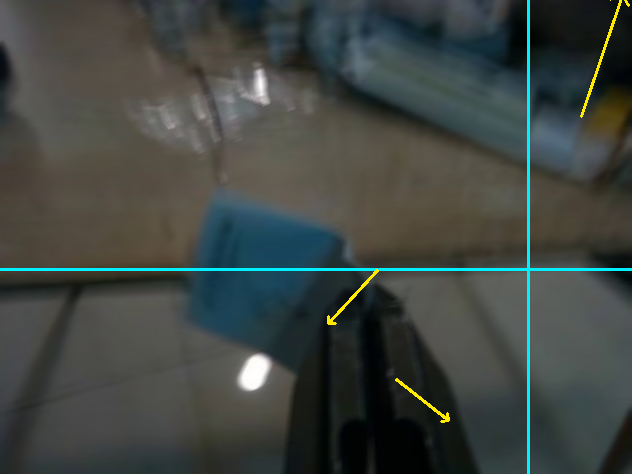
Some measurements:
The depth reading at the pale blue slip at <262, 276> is 12.6 cm.
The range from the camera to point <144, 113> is 26.7 cm.
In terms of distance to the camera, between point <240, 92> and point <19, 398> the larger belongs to point <19, 398>.
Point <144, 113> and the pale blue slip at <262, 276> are 19.7 cm apart.
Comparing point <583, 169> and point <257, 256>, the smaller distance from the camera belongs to point <257, 256>.
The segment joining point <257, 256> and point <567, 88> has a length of 35.1 cm.
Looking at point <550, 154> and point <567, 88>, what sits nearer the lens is point <550, 154>.
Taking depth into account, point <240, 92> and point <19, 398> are 93.9 cm apart.
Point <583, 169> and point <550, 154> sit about 2.2 cm from each other.
